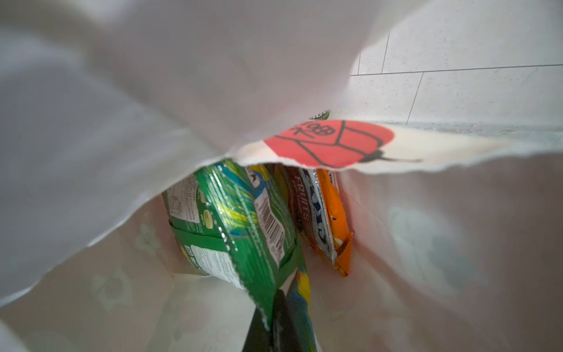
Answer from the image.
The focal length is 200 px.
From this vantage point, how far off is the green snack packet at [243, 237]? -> 0.08 m.
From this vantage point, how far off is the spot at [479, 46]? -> 0.27 m.
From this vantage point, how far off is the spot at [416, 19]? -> 0.27 m.
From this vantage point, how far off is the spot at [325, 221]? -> 0.17 m.
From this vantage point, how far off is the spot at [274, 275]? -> 0.09 m.
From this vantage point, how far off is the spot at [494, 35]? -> 0.26 m.
